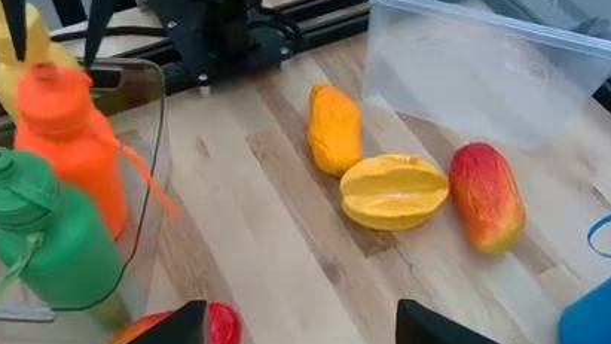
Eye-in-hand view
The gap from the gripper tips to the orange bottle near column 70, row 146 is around 30.8cm.
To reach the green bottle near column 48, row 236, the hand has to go left.
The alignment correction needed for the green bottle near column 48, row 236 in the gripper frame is 15.0cm left and 5.5cm down.
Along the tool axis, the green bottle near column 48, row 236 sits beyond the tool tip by 20.4cm.
